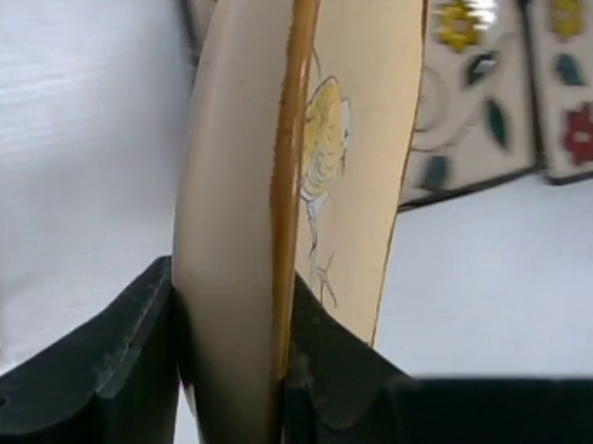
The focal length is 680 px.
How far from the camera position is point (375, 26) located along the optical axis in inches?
7.72

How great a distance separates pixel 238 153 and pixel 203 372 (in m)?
0.039

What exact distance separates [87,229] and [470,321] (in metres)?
0.253

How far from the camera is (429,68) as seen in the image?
40.9 centimetres

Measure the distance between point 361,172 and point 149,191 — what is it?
0.612ft

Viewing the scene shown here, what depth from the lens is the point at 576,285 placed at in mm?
483

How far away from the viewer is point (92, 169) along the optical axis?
356 mm

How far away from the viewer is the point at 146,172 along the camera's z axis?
1.204 feet

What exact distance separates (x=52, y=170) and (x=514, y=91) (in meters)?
0.280

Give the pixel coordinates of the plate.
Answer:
(302, 115)

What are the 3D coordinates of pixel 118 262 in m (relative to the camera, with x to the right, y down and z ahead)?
(-0.098, 0.022, 0.367)

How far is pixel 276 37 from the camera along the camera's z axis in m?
0.097

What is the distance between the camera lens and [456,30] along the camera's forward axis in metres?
0.412

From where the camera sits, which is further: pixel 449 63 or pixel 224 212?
pixel 449 63

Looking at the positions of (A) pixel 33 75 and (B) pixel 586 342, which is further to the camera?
(B) pixel 586 342

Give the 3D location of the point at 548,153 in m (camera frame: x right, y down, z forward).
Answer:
(0.162, -0.044, 0.445)

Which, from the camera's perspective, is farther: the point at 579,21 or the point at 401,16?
the point at 579,21

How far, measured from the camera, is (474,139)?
422 mm
